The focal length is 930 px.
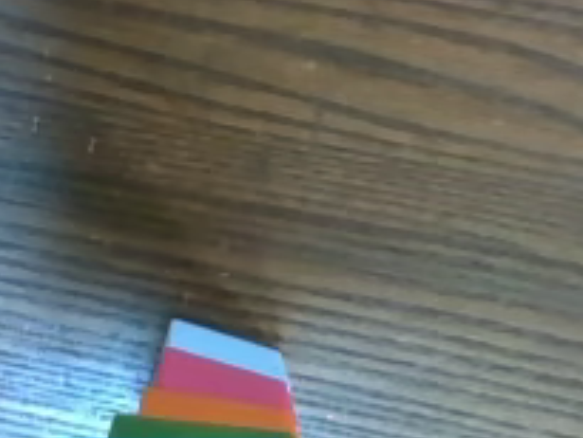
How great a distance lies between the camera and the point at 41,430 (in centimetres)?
20.7

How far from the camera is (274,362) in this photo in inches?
8.03

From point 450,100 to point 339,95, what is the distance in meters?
0.024

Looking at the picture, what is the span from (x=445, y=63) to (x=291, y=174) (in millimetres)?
39

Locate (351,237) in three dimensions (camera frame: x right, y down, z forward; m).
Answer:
(0.012, 0.005, 0.209)

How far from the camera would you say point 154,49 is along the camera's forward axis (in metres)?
0.202

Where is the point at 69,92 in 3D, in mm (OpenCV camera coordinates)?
(-48, -27, 201)

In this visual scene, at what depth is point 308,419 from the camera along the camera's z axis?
0.212 m

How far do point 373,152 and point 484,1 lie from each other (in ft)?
0.124

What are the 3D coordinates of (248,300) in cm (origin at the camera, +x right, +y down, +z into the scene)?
(-1.0, 1.8, 20.8)

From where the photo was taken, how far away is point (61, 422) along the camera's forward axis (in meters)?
0.207

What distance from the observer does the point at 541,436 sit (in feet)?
0.713

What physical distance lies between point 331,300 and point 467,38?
0.203 feet

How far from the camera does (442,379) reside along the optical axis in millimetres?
214

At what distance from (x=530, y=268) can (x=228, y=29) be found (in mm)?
84

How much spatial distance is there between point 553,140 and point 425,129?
0.027m

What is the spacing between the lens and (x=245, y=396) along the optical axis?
0.618 feet

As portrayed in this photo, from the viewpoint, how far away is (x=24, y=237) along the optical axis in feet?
0.665
